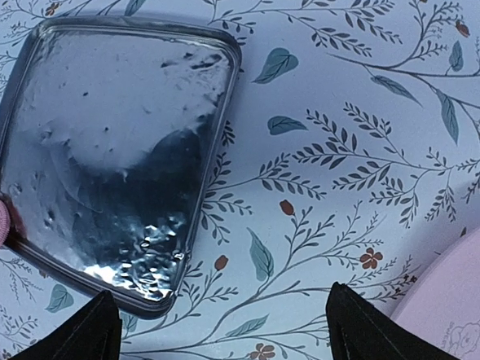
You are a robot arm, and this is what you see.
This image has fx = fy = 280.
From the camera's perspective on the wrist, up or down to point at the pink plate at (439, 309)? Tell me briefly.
Down, as the camera sees it.
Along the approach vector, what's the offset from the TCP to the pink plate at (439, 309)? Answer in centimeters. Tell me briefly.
1.2cm.
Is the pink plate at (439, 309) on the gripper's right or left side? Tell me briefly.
Right, as far as I can tell.
